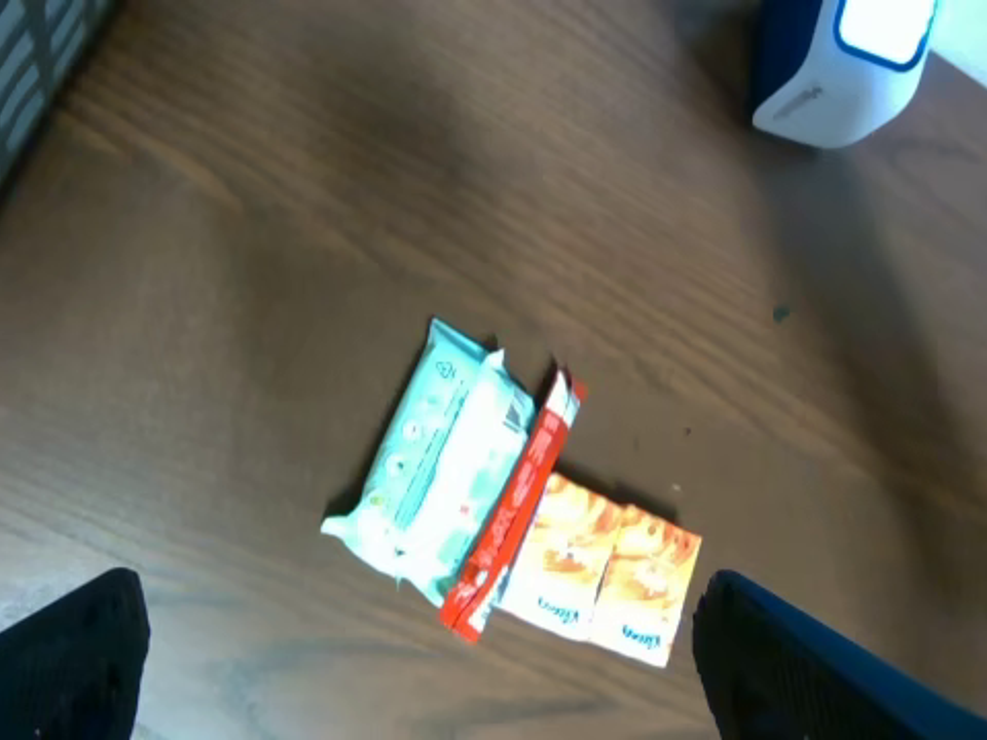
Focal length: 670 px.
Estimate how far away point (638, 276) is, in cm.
41.1
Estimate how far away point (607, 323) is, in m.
0.40
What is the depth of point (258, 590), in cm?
32.3
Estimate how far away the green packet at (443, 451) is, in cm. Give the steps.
True span ≈ 13.3 cm
Edges: (378, 571), (499, 349)
Span in the image = √((499 − 378)² + (571 − 349)²) = 253 px
Distance from the camera = focal length × true span ÷ span in the image = 670 × 13.3 ÷ 253 = 35.2 cm
